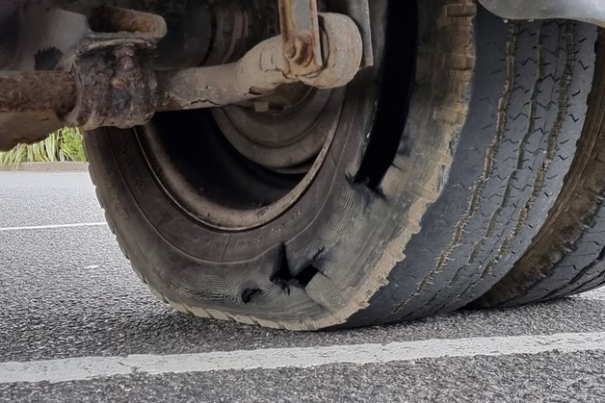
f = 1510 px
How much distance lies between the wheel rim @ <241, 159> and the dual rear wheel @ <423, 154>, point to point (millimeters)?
~426 millimeters.
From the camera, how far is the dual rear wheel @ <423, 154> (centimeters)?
~211.5 centimeters.
